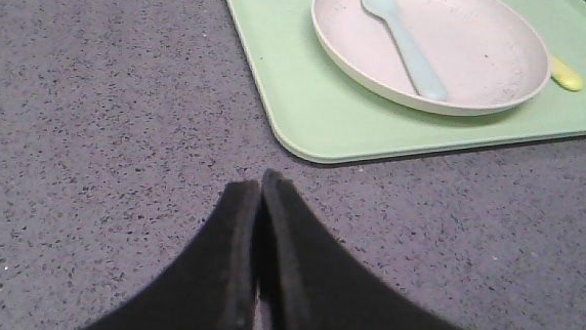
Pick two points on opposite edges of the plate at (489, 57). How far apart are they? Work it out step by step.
Real size ≈ 19.1 cm
Edges: (312, 3), (546, 80)
Apparent size = √((546 − 312)² + (80 − 3)²) = 246 px
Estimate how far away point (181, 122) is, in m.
0.346
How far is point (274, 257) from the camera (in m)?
0.091
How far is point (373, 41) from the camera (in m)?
0.437
